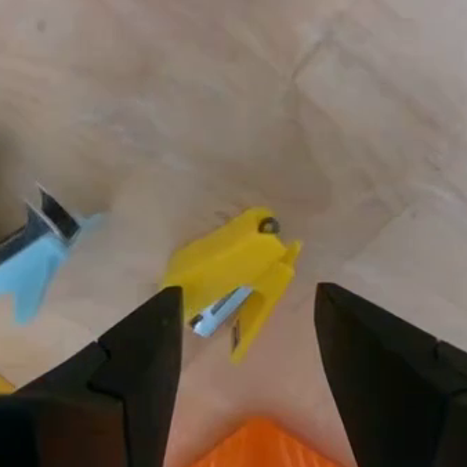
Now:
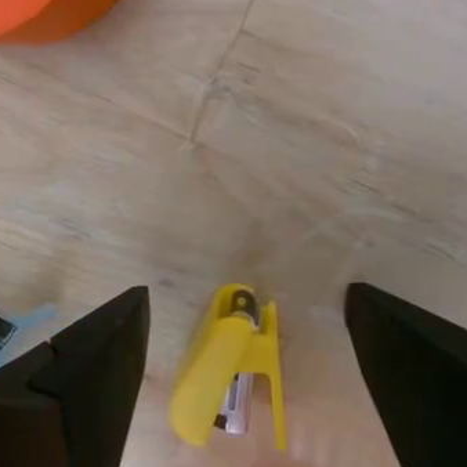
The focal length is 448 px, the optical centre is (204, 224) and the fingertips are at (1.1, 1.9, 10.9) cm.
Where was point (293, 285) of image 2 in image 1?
[334, 237]
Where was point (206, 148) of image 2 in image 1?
[300, 94]
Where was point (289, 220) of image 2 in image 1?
[352, 179]
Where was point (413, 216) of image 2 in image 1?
[462, 199]
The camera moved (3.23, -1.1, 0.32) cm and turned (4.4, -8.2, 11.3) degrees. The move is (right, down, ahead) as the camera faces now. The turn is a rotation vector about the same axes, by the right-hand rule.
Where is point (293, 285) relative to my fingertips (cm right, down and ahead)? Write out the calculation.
Same point in image 1: (334, 237)
Lens distortion: small
With the camera's turn undone = (334, 237) rotated by (-4.4, 8.2, -11.3) degrees = (411, 239)
Parallax in x = 411 − 293 = 118 px
Pixels from centre = 411 − 204 = 207 px
Depth = (focal length × move right − pixels from centre × move ahead) / parallax = (448 × 3.23 − 207 × 0.32) / 118 = (1447.04 − 66.24) / 118 = 1380.8 / 118 = 11.7 cm
Right of the camera = (x − centre x) × depth / focal length = (293 − 204) × 11.7 / 448 = 2.3 cm
Down from the camera = (y − centre y) × depth / focal length = (285 − 224) × 11.7 / 448 = 1.6 cm
Offset = (right, down, depth) − fingertips = (2.3, 1.6, 11.7) − (1.1, 1.9, 10.9) = (1.2, -0.3, 0.8) cm
Between the fingers? maybe
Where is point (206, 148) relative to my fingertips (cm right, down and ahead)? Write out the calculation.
Same point in image 1: (300, 94)
Lens distortion: small
With the camera's turn undone = (300, 94) rotated by (-4.4, 8.2, -11.3) degrees = (341, 103)
Parallax in x = 341 − 206 = 135 px
Pixels from centre = 341 − 204 = 137 px
Depth = (focal length × move right − pixels from centre × move ahead) / parallax = (448 × 3.23 − 137 × 0.32) / 135 = (1447.04 − 43.84) / 135 = 1403.2 / 135 = 10.4 cm
Right of the camera = (x − centre x) × depth / focal length = (206 − 204) × 10.4 / 448 = 0.0 cm
Down from the camera = (y − centre y) × depth / focal length = (148 − 224) × 10.4 / 448 = -1.8 cm
Offset = (right, down, depth) − fingertips = (0.0, -1.8, 10.4) − (1.1, 1.9, 10.9) = (-1.1, -3.7, -0.5) cm
Between the fingers? no
